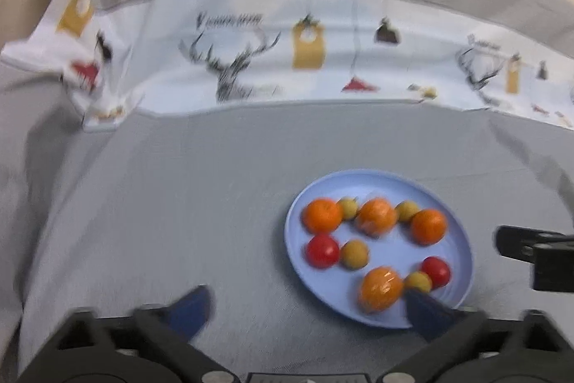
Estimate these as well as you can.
camera-frame move from the yellow-green round fruit located at (418, 279) to the light blue plate located at (335, 285): 7.6 cm to the left, 0.5 cm down and 1.1 cm forward
To get the light blue plate located at (335, 285) to the position of the small yellow-brown round fruit located at (354, 256), move it in camera terms 1.8 cm to the right, 2.6 cm up and 0.5 cm forward.
